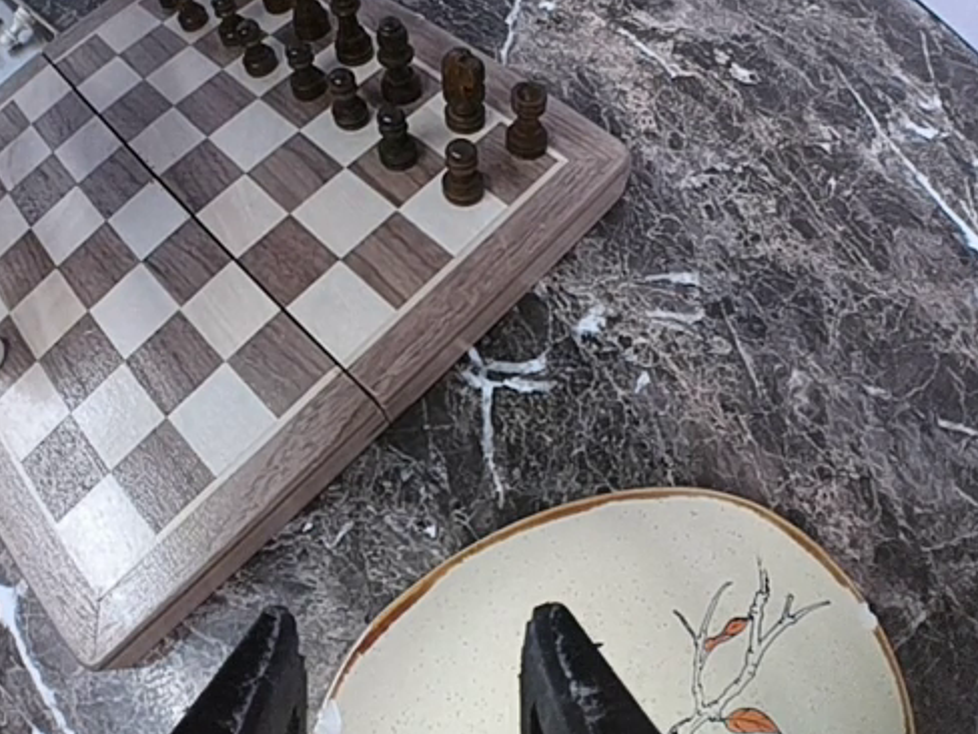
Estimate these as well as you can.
Query: Is the plate seen at (630, 628) within a radius of 0.3 meters around the gripper fingertips? True or false?
Result: True
